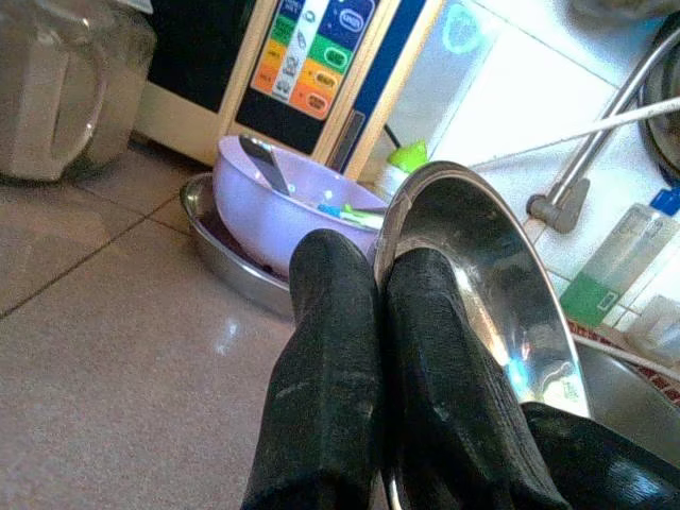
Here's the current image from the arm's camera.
The surface at (x=148, y=377) has a depth from the camera of 178 millimetres.
The surface at (x=481, y=376) has a depth from the camera of 60 millimetres.
The surface at (x=541, y=290) has a depth from the camera of 210 millimetres.
The surface at (x=301, y=266) has a depth from the camera of 99 millimetres.
The surface at (x=507, y=307) has a depth from the camera of 214 millimetres.
